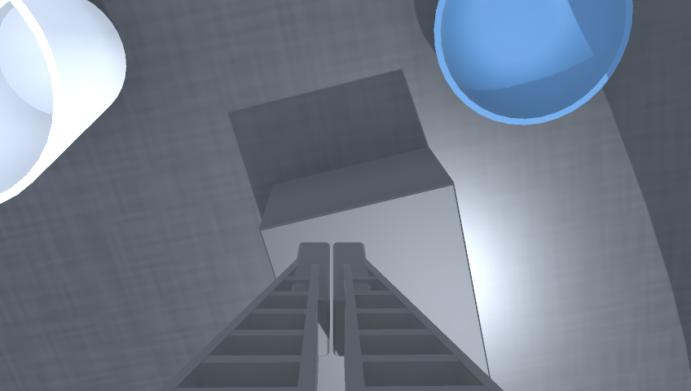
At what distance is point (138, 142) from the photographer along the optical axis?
287mm

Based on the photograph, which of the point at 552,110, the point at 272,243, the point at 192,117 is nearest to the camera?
the point at 272,243

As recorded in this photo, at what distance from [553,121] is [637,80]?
1.84 inches

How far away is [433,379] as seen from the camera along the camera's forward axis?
8.3cm

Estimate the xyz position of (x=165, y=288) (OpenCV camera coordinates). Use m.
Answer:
(-0.104, 0.054, 0.316)

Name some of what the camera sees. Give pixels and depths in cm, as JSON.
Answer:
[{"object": "box", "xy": [393, 235], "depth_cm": 23.8}, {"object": "bowl", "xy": [530, 54], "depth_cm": 27.4}, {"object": "cup", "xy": [75, 76], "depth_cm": 19.5}]

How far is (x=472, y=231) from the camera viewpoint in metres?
0.309

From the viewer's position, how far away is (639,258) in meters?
0.317

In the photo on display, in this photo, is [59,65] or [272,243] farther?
[272,243]

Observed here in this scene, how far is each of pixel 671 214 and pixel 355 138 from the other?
0.609 ft

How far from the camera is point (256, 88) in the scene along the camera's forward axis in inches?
11.01

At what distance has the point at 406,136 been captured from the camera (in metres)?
0.290

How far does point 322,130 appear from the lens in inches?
11.33

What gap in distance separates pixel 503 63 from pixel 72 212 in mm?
243

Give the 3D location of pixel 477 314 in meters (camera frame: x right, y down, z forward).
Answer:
(0.061, 0.055, 0.252)

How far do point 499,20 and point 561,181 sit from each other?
9.5cm

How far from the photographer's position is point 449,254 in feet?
0.793

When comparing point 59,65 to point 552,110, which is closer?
point 59,65
